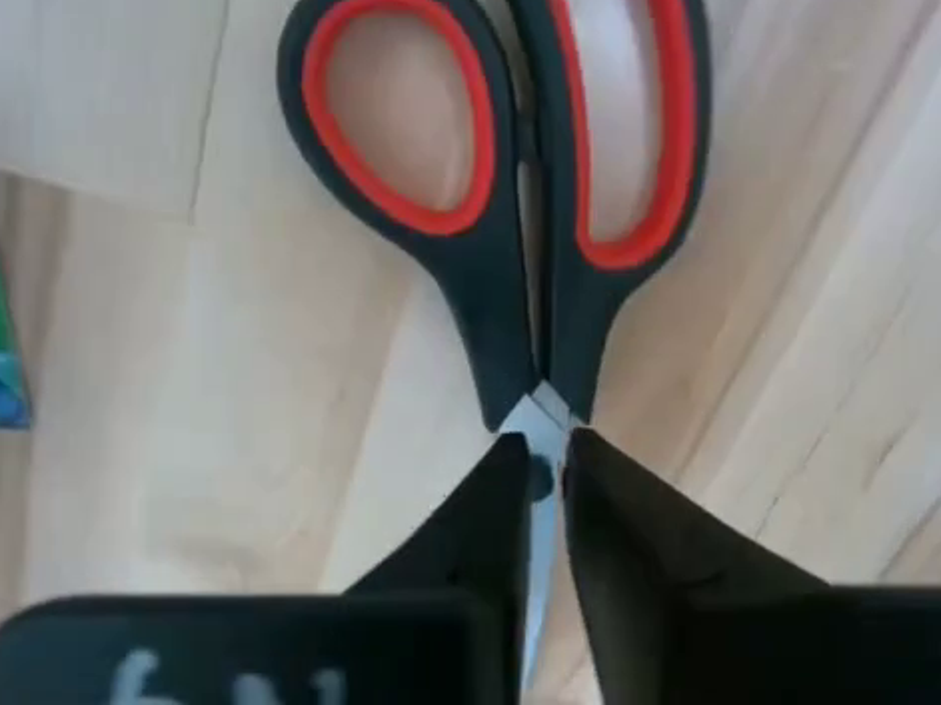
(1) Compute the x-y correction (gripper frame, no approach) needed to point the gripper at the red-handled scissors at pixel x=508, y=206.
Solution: 0.6 cm left, then 3.8 cm up.
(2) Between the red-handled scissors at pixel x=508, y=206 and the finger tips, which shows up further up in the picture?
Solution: The red-handled scissors at pixel x=508, y=206.
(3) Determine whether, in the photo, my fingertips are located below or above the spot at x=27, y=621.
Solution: Above.
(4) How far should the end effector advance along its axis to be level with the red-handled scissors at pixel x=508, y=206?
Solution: 2.6 cm.
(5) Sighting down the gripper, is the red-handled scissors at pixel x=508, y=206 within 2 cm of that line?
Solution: No.
